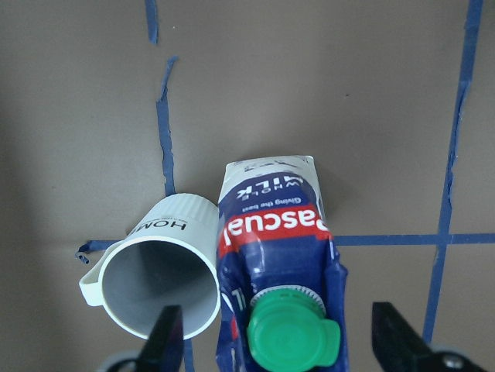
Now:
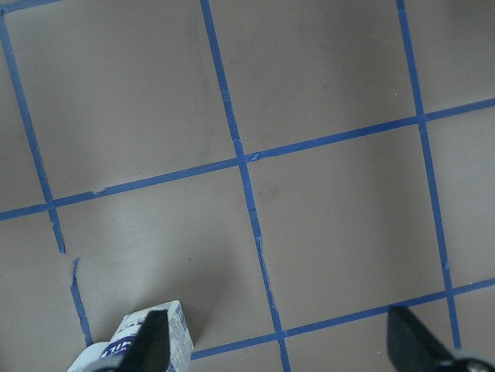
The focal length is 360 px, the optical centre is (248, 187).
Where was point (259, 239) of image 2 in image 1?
[466, 85]
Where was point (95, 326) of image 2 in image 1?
[182, 170]
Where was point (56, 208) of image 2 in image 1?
out of view
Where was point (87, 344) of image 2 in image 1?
[166, 193]
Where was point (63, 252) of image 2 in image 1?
[155, 41]
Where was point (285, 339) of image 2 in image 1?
[449, 246]
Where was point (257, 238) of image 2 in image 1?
[463, 82]
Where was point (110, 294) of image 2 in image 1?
[212, 126]
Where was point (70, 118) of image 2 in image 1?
out of view
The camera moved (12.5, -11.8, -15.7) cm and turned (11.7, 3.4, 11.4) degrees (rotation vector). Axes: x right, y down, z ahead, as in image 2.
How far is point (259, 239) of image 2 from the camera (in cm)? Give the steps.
Match in image 1: (466, 85)
Lens distortion: small
Corrected for the turn = (466, 85) rotated by (-11.7, -3.4, -11.4) degrees = (414, 127)
Disparity in x = 414 − 259 = 155 px
Pixels from centre = 414 − 248 = 166 px
Depth = (focal length × move right − pixels from centre × move ahead) ÷ disparity = (360 × 12.5 − 166 × (-15.7)) ÷ 155 = (4500 − (-2606.2)) ÷ 155 = 7106.2 ÷ 155 = 45.8 cm
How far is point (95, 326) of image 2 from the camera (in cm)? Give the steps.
Match in image 1: (182, 170)
Lens distortion: small
Corrected for the turn = (182, 170) rotated by (-11.7, -3.4, -11.4) degrees = (164, 260)
Disparity in x = 164 − 95 = 69 px
Pixels from centre = 164 − 248 = -84 px
Depth = (focal length × move right − pixels from centre × move ahead) ÷ disparity = (360 × 12.5 − (-84) × (-15.7)) ÷ 69 = (4500 − 1318.8) ÷ 69 = 3181.2 ÷ 69 = 46.1 cm
